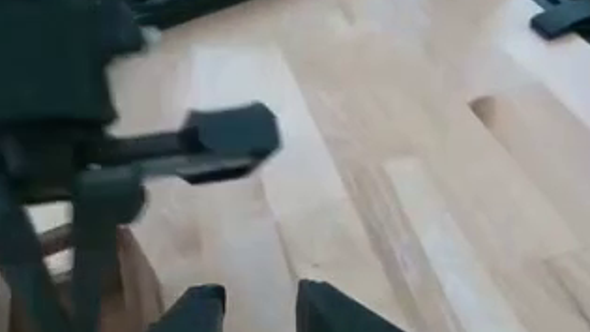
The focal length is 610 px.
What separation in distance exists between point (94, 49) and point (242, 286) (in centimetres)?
19.2

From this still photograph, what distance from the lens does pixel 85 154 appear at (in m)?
0.215

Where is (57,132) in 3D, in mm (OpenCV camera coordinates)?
(-82, -12, 200)

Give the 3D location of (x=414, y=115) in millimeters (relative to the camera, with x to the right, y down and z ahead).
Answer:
(77, -33, 420)

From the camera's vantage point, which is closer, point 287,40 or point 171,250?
point 171,250

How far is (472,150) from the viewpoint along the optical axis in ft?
1.256

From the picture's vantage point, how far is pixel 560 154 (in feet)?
1.205

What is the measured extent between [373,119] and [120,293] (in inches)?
8.65

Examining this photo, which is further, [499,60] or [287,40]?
[287,40]

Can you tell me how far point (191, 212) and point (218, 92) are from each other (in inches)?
5.29

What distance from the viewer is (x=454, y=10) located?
1.658ft

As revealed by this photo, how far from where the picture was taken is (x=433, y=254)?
1.086 feet

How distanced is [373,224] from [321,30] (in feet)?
0.747

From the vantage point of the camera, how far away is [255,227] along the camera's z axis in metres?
0.369

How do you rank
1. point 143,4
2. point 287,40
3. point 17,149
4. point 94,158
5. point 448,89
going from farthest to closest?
point 143,4 > point 287,40 > point 448,89 > point 94,158 > point 17,149

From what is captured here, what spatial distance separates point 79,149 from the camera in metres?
0.212

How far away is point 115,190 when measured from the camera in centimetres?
21.3

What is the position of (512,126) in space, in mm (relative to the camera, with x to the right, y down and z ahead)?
(129, -23, 393)

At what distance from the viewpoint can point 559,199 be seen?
34.3 cm

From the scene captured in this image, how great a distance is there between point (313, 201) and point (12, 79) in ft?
0.762

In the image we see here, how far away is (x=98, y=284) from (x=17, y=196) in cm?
4.4

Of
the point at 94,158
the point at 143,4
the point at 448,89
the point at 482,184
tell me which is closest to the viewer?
the point at 94,158

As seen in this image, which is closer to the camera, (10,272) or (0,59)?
(0,59)
